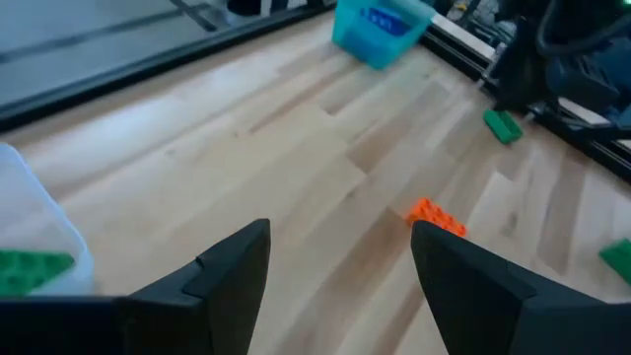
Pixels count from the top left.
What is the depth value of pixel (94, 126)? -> 13.3 inches
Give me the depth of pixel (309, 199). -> 14.1 inches
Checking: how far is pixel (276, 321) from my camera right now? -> 10.9 inches
